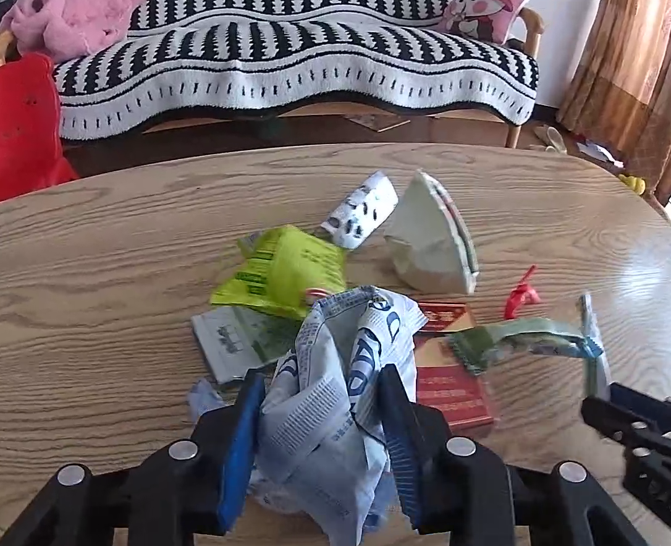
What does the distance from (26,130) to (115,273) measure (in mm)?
795

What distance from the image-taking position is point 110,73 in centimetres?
72.0

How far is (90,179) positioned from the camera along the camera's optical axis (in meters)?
0.366

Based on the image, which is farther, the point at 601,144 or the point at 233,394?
the point at 601,144

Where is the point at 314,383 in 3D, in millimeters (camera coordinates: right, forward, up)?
(-6, 102, -31)

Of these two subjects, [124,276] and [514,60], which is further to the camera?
[514,60]

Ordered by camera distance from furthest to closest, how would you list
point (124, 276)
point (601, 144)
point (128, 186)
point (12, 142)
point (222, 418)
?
point (601, 144) > point (12, 142) > point (128, 186) > point (124, 276) > point (222, 418)

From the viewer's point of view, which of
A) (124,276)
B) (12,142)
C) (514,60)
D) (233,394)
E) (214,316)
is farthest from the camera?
(514,60)

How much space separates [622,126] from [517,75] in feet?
4.120

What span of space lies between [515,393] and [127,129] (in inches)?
38.10

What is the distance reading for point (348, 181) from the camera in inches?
14.83

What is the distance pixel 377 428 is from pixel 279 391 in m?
0.031

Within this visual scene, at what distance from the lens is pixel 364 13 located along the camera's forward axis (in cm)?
115.2

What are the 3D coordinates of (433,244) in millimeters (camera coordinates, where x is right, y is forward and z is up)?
(64, 243, 19)

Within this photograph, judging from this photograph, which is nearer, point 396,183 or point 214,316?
point 214,316

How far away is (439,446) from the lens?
0.077 metres

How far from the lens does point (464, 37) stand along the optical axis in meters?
0.977

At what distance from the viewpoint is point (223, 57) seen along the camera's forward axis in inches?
30.40

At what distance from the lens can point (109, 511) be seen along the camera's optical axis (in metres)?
0.057

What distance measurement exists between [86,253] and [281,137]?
1025 mm

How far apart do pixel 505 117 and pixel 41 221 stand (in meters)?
1.169

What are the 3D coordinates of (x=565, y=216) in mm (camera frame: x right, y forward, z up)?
(261, 372, 65)

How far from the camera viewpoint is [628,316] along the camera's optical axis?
273 millimetres
